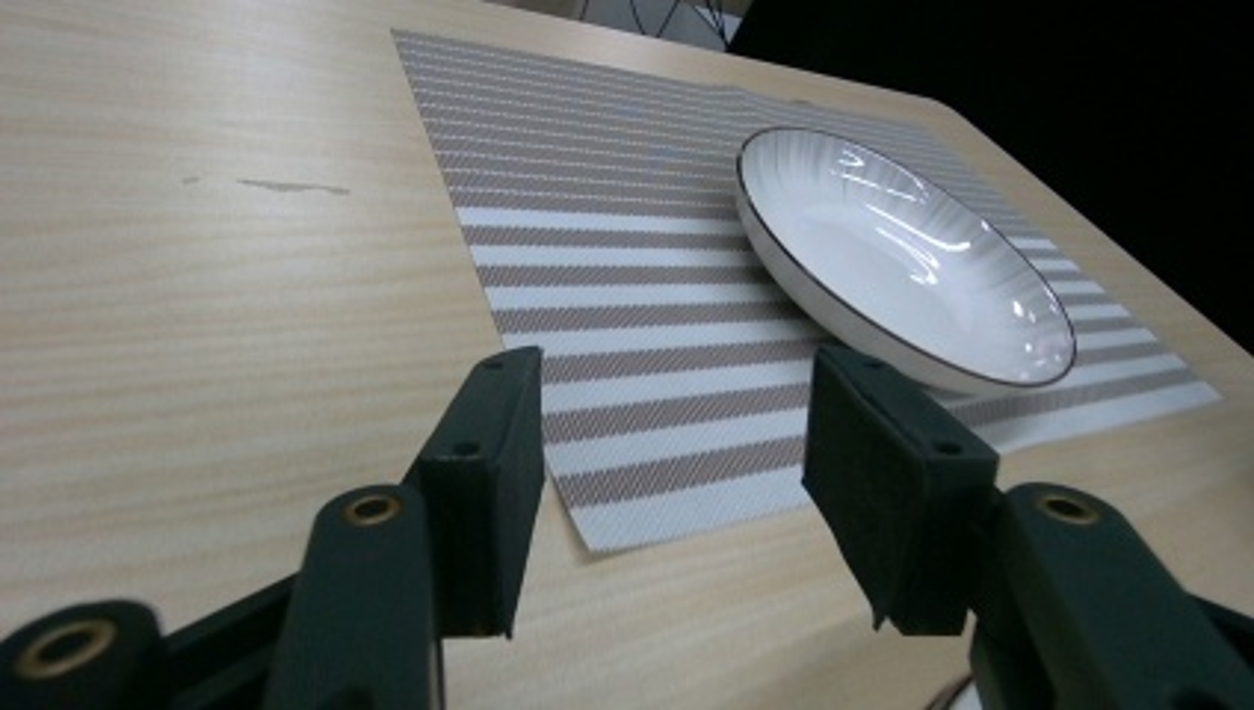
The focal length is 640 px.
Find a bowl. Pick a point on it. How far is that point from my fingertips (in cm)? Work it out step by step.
Where the fingertips would meet: at (681, 398), depth ≈ 11.4 cm
Bowl: at (891, 261), depth ≈ 36.1 cm
Forward = object depth - fingertip depth = 36.1 - 11.4 = 24.7 cm
Right of the fingertips ≈ 13.9 cm
Down from the fingertips ≈ -6.0 cm
Straight-line distance = √(forward² + right² + down²) = √(24.7² + 13.9² + (-6.0)²) = 29.0 cm
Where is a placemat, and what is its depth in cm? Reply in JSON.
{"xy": [587, 152], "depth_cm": 32.4}
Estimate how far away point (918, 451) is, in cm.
7.2
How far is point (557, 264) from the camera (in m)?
0.256
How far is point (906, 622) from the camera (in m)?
0.075
